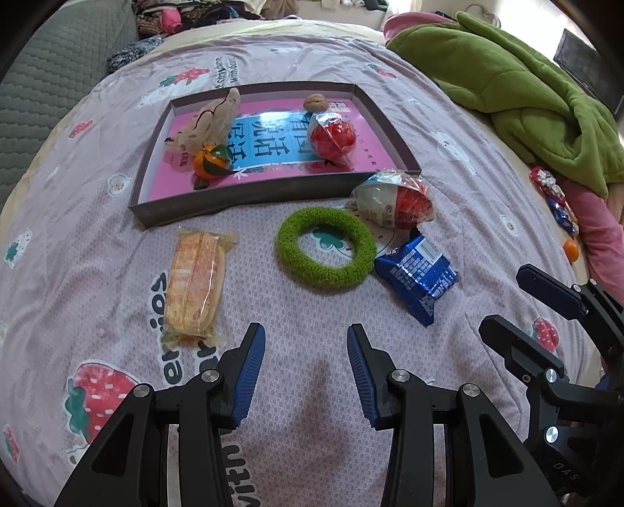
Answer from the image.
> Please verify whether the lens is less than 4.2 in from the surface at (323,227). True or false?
False.
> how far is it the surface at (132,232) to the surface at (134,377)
5.5 in.
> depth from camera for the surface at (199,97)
10.8 in.
